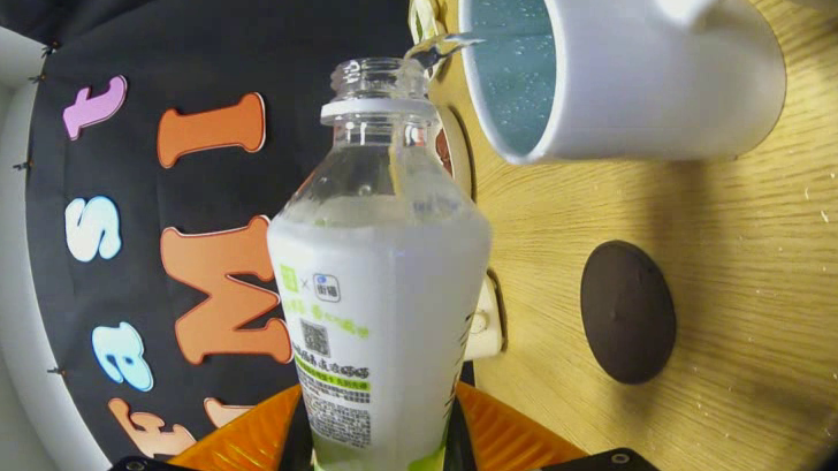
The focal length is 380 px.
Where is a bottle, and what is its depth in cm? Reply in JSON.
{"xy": [381, 229], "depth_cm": 7.9}
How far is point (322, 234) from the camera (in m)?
0.080
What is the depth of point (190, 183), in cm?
75.2
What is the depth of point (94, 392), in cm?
80.0
